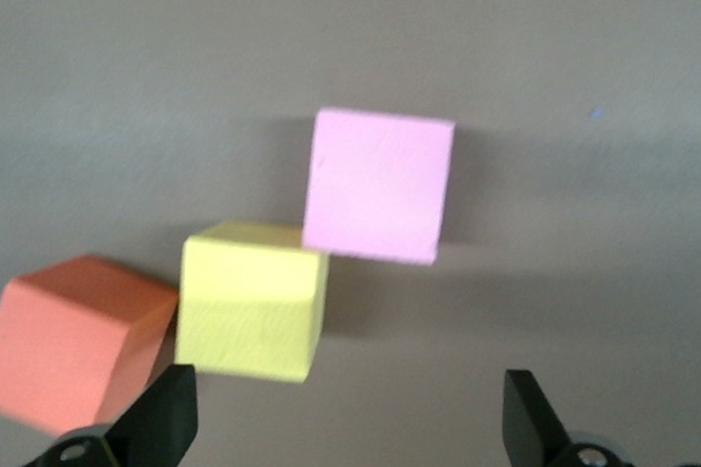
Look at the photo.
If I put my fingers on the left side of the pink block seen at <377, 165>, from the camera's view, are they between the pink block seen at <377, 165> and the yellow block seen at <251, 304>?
Yes

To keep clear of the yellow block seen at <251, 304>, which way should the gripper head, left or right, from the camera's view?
Right

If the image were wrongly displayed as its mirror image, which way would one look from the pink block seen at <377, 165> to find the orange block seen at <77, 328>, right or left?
Right

